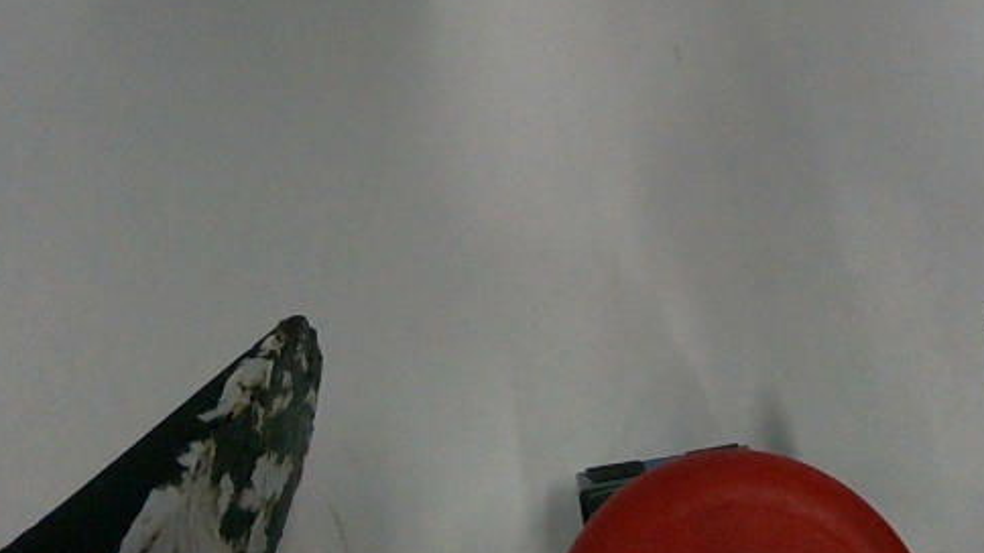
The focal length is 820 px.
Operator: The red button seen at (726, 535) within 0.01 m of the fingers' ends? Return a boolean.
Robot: False
